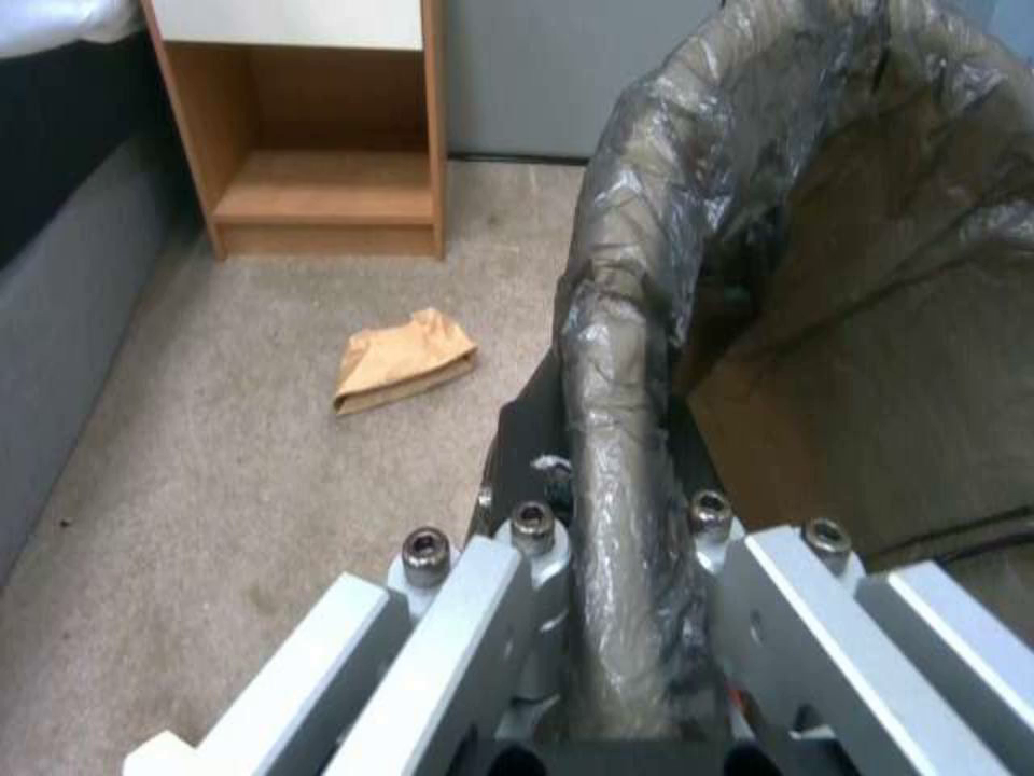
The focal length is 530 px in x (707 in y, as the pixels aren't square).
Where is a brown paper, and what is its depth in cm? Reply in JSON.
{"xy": [402, 359], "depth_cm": 71.2}
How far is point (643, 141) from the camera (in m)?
0.133
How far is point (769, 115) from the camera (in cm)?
15.2
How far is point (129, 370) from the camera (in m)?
0.739
